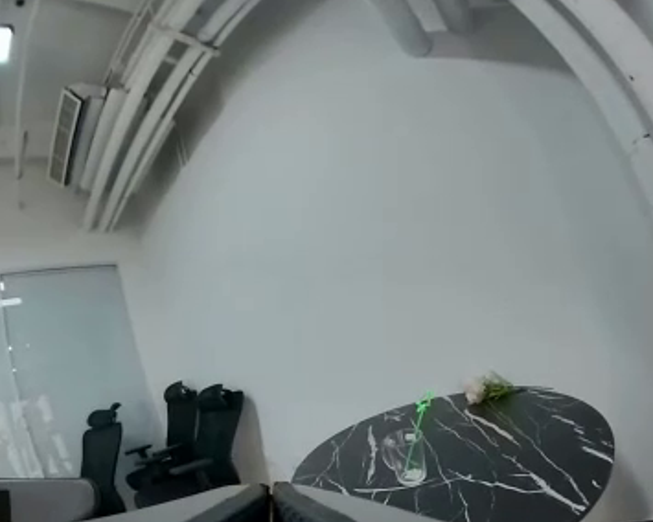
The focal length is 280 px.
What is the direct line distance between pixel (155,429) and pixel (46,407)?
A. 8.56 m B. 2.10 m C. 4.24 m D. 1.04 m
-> D.
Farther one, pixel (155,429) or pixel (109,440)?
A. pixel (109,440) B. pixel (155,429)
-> B.
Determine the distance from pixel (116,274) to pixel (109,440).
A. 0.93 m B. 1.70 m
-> B.
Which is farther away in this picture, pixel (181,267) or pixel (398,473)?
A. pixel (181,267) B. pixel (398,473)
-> A.
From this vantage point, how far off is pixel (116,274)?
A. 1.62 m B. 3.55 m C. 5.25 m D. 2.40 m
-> D.
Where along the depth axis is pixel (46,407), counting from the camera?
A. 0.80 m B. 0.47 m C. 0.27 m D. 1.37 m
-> D.
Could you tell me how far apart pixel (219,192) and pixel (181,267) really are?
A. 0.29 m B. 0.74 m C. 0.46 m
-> B.
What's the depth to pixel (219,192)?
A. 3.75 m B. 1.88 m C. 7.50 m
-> B.
